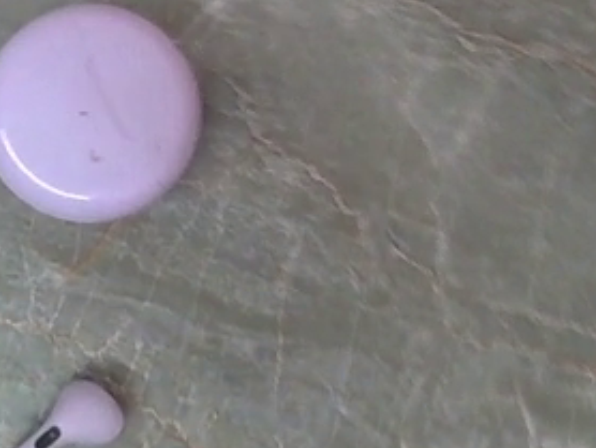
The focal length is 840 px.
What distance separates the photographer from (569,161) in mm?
212

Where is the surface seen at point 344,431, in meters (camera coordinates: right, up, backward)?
(0.011, -0.050, -0.216)

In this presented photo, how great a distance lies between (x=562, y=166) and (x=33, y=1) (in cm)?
13.6

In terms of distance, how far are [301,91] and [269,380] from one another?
0.07m

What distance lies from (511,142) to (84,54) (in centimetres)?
10.5

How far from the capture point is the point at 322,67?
7.98 inches

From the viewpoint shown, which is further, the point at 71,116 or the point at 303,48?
the point at 303,48

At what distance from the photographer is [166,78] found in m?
0.18

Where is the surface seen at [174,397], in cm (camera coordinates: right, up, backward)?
(-3.0, -4.2, -21.1)

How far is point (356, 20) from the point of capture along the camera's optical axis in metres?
0.20

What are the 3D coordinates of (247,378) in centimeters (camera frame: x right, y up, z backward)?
(-1.3, -3.7, -21.2)

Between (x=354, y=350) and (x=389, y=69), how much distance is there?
0.07 m

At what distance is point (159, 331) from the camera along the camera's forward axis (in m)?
0.21

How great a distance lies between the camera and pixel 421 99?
0.676 ft

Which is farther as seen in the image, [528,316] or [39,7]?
[528,316]

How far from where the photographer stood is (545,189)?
21.2 centimetres

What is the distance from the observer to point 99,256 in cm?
20.4

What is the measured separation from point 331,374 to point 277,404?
0.049ft

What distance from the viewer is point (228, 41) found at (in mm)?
200

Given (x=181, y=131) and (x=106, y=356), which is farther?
(x=106, y=356)

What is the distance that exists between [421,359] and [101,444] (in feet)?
0.27
